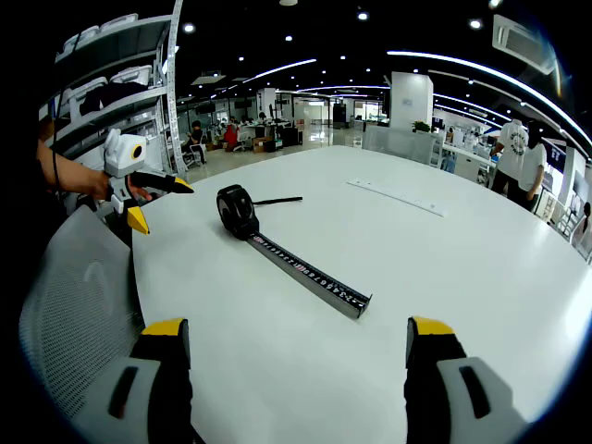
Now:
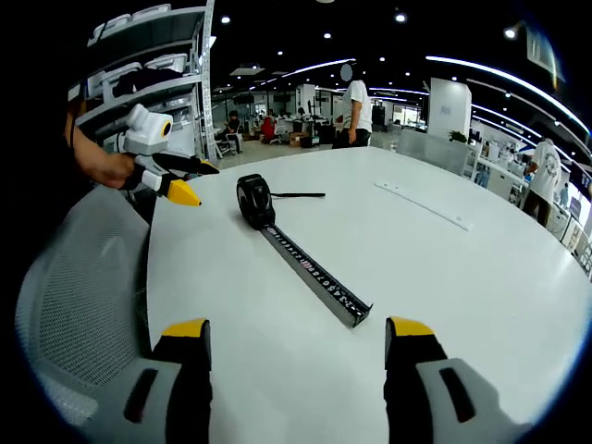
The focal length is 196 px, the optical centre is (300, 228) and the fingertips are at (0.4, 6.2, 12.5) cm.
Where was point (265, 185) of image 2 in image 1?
[246, 195]
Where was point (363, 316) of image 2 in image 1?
[365, 307]
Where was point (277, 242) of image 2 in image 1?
[267, 250]
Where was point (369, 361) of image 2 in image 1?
[373, 350]
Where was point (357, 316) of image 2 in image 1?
[360, 308]
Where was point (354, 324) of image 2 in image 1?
[358, 315]
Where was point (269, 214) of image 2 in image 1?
[253, 223]
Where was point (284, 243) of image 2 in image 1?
[274, 250]
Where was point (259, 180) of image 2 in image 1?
[240, 191]
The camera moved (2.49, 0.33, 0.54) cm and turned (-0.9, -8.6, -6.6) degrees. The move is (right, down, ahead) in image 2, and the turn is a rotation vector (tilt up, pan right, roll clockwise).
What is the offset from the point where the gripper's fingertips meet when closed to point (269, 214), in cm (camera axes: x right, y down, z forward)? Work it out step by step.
In image 1: (253, 223)
Lens distortion: small
Without the rotation = (253, 223) rotated by (0.9, 8.6, 6.6) degrees = (284, 216)
Disparity in x = 284 - 269 = 15 px
Pixels from centre = 284 - 300 = -16 px
Depth = (focal length * move right - pixels from centre * move ahead) / disparity = (196 * 2.49 - (-16) * 0.54) / 15 = (488.04 - (-8.64)) / 15 = 496.68 / 15 = 33.1 cm
Right of the camera = (x - centre x) * depth / focal length = (269 - 300) * 33.1 / 196 = -5.2 cm
Down from the camera = (y - centre y) * depth / focal length = (214 - 228) * 33.1 / 196 = -2.4 cm
Offset = (right, down, depth) - fingertips = (-5.2, -2.4, 33.1) - (0.4, 6.2, 12.5) = (-5.6, -8.6, 20.6) cm
Would the fingertips close on that exact spot? no
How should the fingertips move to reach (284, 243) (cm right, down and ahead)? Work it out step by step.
In image 1: (274, 250)
Lens distortion: small
Without the rotation = (274, 250) rotated by (0.9, 8.6, 6.6) degrees = (301, 245)
Disparity in x = 301 - 284 = 17 px
Pixels from centre = 301 - 300 = 1 px
Depth = (focal length * move right - pixels from centre * move ahead) / disparity = (196 * 2.49 - 1 * 0.54) / 17 = (488.04 - 0.54) / 17 = 487.5 / 17 = 28.7 cm
Right of the camera = (x - centre x) * depth / focal length = (284 - 300) * 28.7 / 196 = -2.3 cm
Down from the camera = (y - centre y) * depth / focal length = (243 - 228) * 28.7 / 196 = 2.2 cm
Offset = (right, down, depth) - fingertips = (-2.3, 2.2, 28.7) - (0.4, 6.2, 12.5) = (-2.7, -4.0, 16.2) cm
Would the fingertips close on that exact spot? no
